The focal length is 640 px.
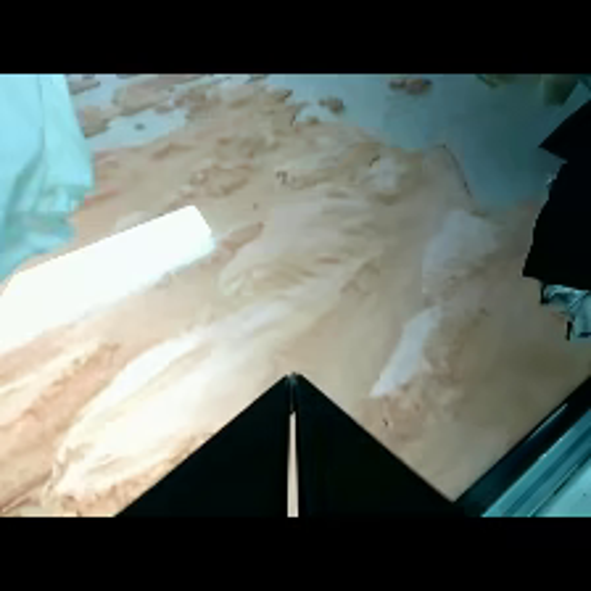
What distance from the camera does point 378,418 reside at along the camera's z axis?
25.63 inches

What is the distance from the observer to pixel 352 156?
0.83m

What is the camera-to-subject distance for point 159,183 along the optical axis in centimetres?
72.5

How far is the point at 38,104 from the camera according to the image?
20.58 inches

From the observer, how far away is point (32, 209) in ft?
1.73

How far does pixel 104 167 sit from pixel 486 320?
48.1cm

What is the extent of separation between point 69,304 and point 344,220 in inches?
13.13

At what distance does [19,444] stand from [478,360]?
0.49 m

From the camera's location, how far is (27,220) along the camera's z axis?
20.82 inches

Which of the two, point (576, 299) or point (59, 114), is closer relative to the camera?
point (59, 114)

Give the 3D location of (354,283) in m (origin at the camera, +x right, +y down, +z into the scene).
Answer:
(0.089, -0.025, 0.714)

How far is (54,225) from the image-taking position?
55.4 cm

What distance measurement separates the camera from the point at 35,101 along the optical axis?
0.52m

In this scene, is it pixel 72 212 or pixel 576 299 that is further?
pixel 576 299

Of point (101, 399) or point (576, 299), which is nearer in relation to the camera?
point (101, 399)

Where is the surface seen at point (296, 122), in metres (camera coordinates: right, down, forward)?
(0.028, -0.243, 0.842)

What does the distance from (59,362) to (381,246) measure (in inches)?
15.34

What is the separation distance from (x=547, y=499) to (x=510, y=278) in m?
0.28

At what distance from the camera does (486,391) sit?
28.06 inches

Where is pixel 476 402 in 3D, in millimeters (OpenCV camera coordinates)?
(222, 108, 702)

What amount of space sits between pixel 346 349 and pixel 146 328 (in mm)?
211
